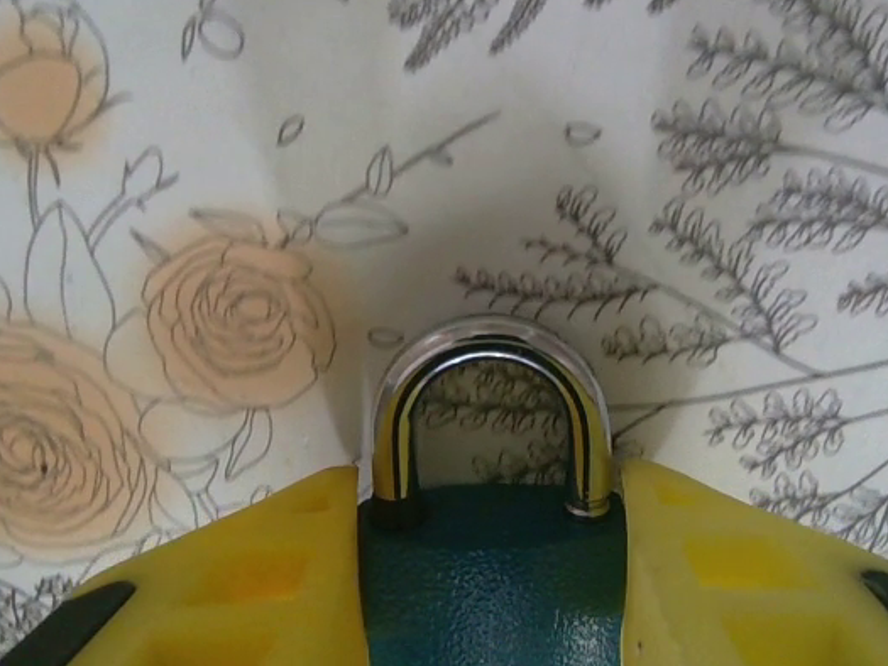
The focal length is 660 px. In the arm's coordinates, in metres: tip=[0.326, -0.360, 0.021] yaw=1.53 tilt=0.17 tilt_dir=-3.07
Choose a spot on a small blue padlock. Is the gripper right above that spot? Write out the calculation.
Small blue padlock: at (489, 584)
Spot straight below the gripper: (497, 504)
Gap right in the picture ≈ -0.001 m
Gap up in the picture ≈ -0.002 m
Picture right, in the arm's axes = (cos(yaw), sin(yaw)) = (cos(1.53), sin(1.53)) = (0.041, 0.999)
Picture up, in the arm's axes = (-sin(yaw), cos(yaw)) = (-0.999, 0.041)
Move = gap right × picture right + gap up × picture up = -0.001 × (0.041, 0.999) + (-0.002) × (-0.999, 0.041) = (0.002, -0.001) m
Target = tip + move = (0.326, -0.360) + (0.002, -0.001) = (0.328, -0.361) m
Distance to move = √(0.002² + (-0.001)²) = 0.002 m
Lined up (within 0.02 m)? 0.002 < 0.02, so yes
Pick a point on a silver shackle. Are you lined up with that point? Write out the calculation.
Silver shackle: at (482, 365)
Spot straight below the gripper: (497, 504)
Gap right in the picture ≈ -0.002 m
Gap up in the picture ≈ 0.020 m
Picture right, in the arm's axes = (cos(yaw), sin(yaw)) = (cos(1.53), sin(1.53)) = (0.041, 0.999)
Picture up, in the arm's axes = (-sin(yaw), cos(yaw)) = (-0.999, 0.041)
Move = gap right × picture right + gap up × picture up = -0.002 × (0.041, 0.999) + 0.020 × (-0.999, 0.041) = (-0.020, -0.001) m
Target = tip + move = (0.326, -0.360) + (-0.020, -0.001) = (0.306, -0.361) m
Distance to move = √((-0.020)² + (-0.001)²) = 0.02002 m
Lined up (within 0.02 m)? 0.02002 ≥ 0.02, so no
